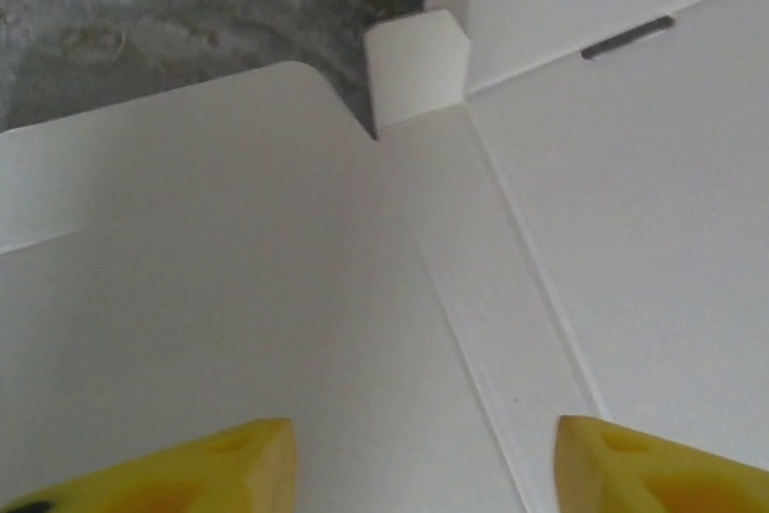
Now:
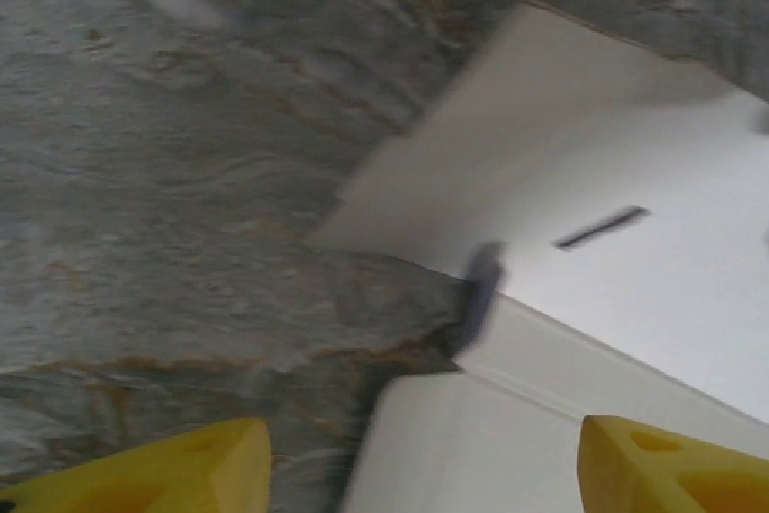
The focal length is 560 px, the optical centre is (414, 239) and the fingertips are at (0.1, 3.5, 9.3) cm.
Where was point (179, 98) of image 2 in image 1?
[90, 74]
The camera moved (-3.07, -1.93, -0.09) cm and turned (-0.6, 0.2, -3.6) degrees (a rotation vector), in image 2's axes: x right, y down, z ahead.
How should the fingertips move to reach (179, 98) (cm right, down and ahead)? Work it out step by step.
Match in image 1: (90, 74)
Lens distortion: small
Without the rotation = (90, 74) rotated by (0.6, -0.2, 3.6) degrees = (98, 47)
Shift in x = 98 - 179 = -81 px
Pixels from centre = 98 - 414 = -316 px
Depth = (focal length * move right - pixels from centre * move ahead) / shift = (560 * (-3.07) - (-316) * (-0.09)) / (-81) = (-1719.2 - 28.44) / (-81) = -1747.64 / (-81) = 21.6 cm
Right of the camera = (x - centre x) * depth / focal length = (179 - 414) * 21.6 / 560 = -9.1 cm
Down from the camera = (y - centre y) * depth / focal length = (98 - 239) * 21.6 / 560 = -5.4 cm
Offset = (right, down, depth) - fingertips = (-9.1, -5.4, 21.6) - (0.1, 3.5, 9.3) = (-9.2, -8.9, 12.3) cm
Would closing now pinch that exact spot? no
